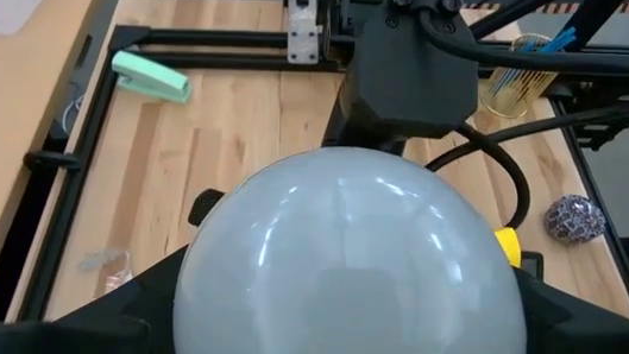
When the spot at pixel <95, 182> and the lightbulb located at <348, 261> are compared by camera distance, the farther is the spot at pixel <95, 182>.
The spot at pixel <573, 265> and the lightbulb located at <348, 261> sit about 53.7 cm from each other.
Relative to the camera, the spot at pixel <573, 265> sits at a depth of 49.0 cm.
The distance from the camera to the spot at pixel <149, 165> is 49.6 cm.
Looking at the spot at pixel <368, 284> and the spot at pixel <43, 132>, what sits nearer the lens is the spot at pixel <368, 284>.
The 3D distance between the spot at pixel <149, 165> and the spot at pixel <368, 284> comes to 48.8 cm.
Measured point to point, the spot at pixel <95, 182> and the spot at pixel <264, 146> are 22.2 cm apart.
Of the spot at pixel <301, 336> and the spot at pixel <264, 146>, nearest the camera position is the spot at pixel <301, 336>.
